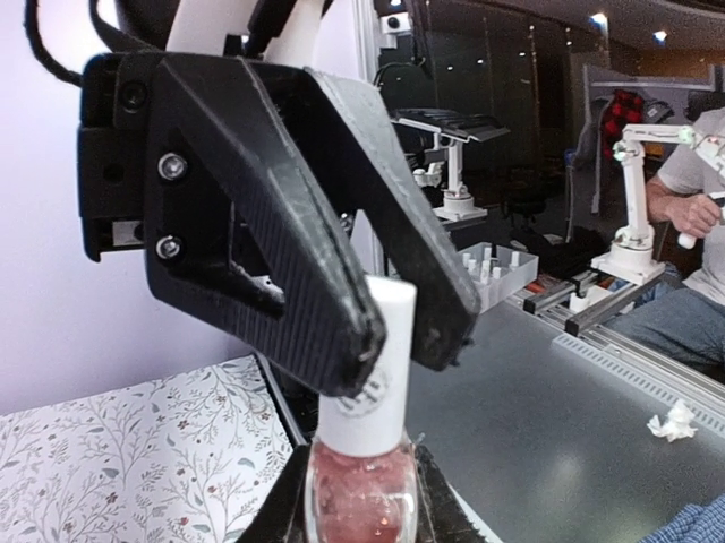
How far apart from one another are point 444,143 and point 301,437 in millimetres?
673

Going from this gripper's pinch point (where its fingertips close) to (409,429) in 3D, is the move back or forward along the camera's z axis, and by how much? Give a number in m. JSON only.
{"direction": "forward", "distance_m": 0.379}

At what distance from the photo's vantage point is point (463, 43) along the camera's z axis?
3.35 metres

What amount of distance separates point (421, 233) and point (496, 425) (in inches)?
18.79

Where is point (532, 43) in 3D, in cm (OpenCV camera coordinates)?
(194.0, -248.3, 351.3)

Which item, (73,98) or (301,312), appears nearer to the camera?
(301,312)

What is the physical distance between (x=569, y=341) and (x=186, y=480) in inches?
25.18

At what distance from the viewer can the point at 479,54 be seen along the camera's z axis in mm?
3416

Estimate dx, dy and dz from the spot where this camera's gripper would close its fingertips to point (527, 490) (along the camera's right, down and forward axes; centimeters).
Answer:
(18.7, 19.7, 25.8)

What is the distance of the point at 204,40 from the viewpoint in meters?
0.10

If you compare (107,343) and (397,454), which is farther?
(107,343)

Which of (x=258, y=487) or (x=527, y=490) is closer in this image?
(x=527, y=490)

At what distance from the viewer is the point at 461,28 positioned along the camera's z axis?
3307 millimetres

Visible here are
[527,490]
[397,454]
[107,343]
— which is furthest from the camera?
[107,343]

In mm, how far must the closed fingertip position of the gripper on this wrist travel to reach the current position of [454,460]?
384

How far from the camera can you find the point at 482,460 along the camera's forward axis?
405mm

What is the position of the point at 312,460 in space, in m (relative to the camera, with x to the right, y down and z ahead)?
(-0.010, 0.040, 0.072)

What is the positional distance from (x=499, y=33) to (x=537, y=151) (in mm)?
1371

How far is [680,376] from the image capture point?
45.7 centimetres

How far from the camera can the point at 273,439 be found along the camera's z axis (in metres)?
0.47

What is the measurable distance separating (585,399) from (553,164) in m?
4.19

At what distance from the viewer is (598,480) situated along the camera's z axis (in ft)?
1.11

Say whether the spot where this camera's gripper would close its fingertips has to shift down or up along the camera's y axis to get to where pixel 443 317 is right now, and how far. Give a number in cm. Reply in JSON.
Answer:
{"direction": "up", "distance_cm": 4.4}

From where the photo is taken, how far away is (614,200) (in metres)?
1.26

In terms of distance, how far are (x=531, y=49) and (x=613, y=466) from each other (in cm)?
445.0

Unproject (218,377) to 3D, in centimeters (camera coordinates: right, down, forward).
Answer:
(-24.2, 19.1, 61.7)

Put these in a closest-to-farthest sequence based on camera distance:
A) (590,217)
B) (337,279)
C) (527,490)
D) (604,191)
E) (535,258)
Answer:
(337,279), (527,490), (535,258), (604,191), (590,217)
